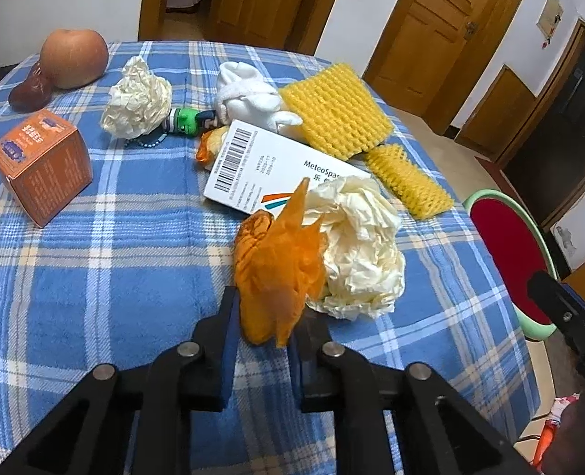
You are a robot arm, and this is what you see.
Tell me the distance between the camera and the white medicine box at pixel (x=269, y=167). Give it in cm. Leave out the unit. 15.5
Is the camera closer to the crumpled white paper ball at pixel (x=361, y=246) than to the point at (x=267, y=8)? Yes.
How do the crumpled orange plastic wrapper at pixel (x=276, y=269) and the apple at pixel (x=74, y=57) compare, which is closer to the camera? crumpled orange plastic wrapper
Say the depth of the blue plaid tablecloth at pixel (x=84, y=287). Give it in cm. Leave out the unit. 11.1
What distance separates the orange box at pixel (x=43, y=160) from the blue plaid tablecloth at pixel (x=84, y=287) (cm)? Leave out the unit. 6.9
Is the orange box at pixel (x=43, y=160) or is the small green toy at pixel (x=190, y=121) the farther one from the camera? small green toy
